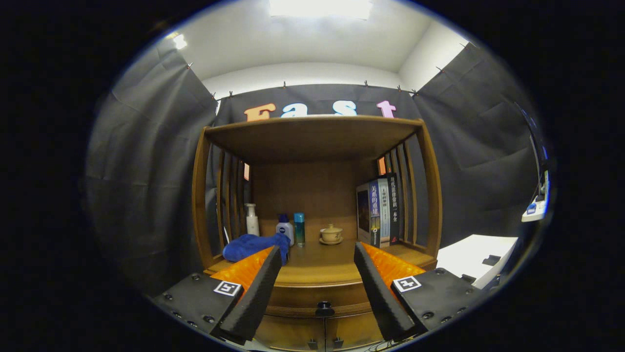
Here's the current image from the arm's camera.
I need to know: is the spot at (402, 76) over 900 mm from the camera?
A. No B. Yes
B. Yes
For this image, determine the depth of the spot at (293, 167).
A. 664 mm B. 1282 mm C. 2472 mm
A. 664 mm
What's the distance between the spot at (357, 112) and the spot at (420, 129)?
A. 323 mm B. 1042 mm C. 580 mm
B. 1042 mm
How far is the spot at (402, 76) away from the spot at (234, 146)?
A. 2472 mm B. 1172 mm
A. 2472 mm
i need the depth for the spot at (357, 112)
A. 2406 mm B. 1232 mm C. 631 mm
B. 1232 mm
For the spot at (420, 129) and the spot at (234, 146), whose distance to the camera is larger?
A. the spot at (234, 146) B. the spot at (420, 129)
A. the spot at (234, 146)
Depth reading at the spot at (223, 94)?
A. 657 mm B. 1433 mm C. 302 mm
B. 1433 mm
